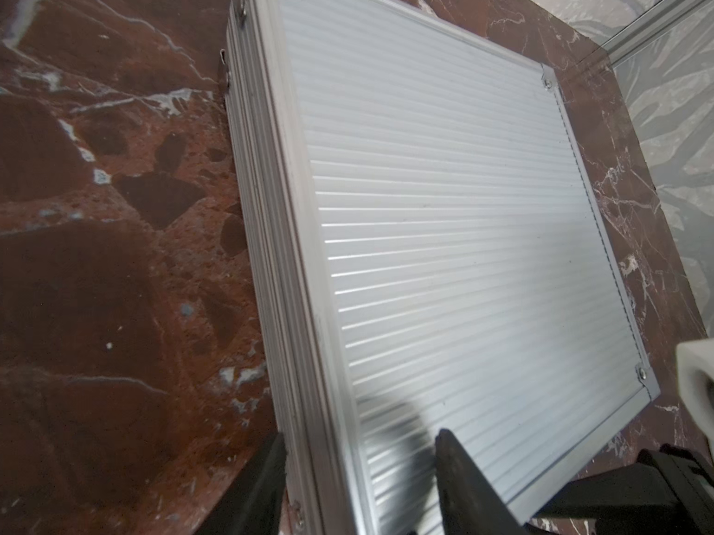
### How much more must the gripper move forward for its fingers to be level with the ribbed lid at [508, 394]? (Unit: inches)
about 1in

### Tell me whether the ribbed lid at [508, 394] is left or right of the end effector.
right

